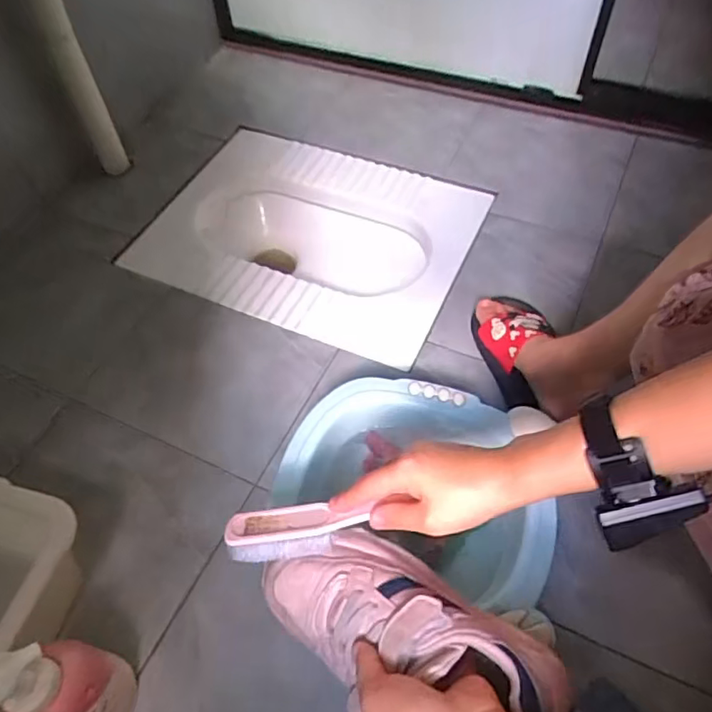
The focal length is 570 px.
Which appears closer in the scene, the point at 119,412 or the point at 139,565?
the point at 139,565

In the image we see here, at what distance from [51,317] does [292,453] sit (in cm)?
47.6

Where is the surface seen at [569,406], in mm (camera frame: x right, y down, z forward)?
(253, 60, 676)

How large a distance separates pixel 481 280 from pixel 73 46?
803 mm

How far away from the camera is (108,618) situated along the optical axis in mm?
620

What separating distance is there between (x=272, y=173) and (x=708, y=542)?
92.9 cm

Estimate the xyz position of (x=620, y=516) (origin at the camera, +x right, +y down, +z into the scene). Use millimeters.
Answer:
(180, 109, 389)

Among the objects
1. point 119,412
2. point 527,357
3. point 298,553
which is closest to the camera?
point 298,553

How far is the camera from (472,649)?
380 mm

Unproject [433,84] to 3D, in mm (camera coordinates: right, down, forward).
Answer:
(157, -549, 1154)

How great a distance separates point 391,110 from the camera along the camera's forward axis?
114.5 centimetres

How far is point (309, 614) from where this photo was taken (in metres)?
0.439

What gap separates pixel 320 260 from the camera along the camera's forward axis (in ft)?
3.813

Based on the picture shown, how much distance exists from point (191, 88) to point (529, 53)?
0.628m

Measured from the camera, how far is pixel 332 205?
1.106m

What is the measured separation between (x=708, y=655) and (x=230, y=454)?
584 millimetres

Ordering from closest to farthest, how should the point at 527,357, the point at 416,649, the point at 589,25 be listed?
the point at 416,649 → the point at 527,357 → the point at 589,25

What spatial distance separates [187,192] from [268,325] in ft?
1.153

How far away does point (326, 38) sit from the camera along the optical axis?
50.41 inches

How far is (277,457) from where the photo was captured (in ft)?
2.445

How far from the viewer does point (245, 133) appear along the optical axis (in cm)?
114.1

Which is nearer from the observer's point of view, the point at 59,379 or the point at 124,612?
the point at 124,612
